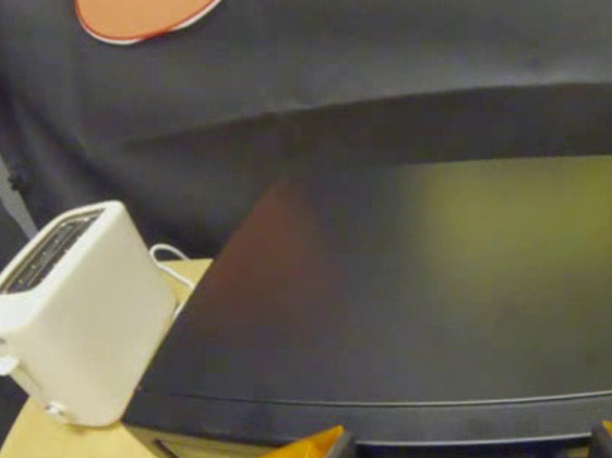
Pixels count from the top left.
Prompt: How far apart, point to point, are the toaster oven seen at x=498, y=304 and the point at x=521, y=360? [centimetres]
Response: Roughly 3.3 centimetres in a straight line.

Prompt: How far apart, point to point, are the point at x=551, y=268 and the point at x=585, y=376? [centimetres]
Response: Roughly 6.6 centimetres in a straight line.

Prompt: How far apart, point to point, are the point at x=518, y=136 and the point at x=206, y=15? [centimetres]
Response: Roughly 43.1 centimetres in a straight line.

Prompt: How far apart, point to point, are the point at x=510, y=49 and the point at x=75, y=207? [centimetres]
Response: Roughly 69.7 centimetres in a straight line.

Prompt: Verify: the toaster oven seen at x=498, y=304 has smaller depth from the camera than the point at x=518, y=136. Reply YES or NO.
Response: YES.

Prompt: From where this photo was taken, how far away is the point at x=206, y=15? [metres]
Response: The point at x=206, y=15 sits about 0.541 metres away.

